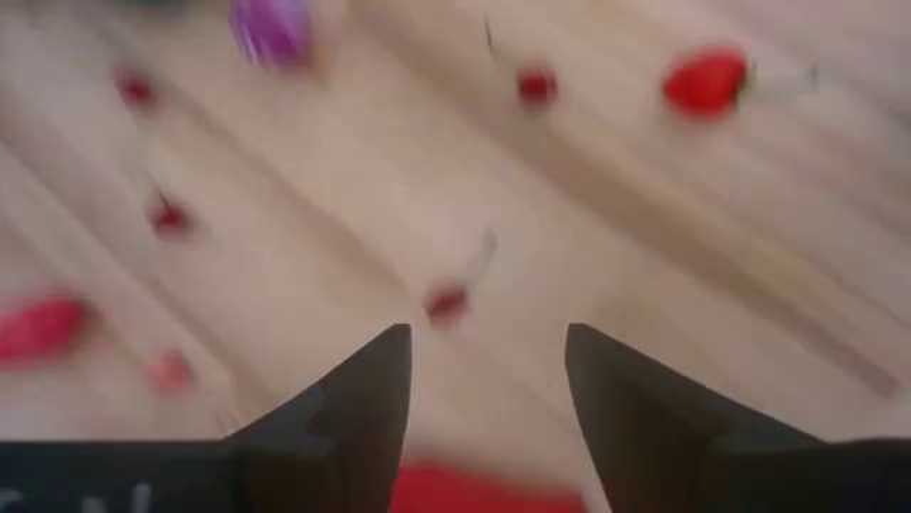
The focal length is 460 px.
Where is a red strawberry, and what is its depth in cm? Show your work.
Location: (706, 80)
Opposite edges: (664, 81), (746, 81)
Span in pixels = 746 - 664 = 82 px
True span ≈ 4.5 cm
Distance from the camera = focal length * true span / span in pixels = 460 * 4.5 / 82 = 25.2 cm
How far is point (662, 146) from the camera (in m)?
0.284
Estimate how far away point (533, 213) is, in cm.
29.9
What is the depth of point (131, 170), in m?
0.368
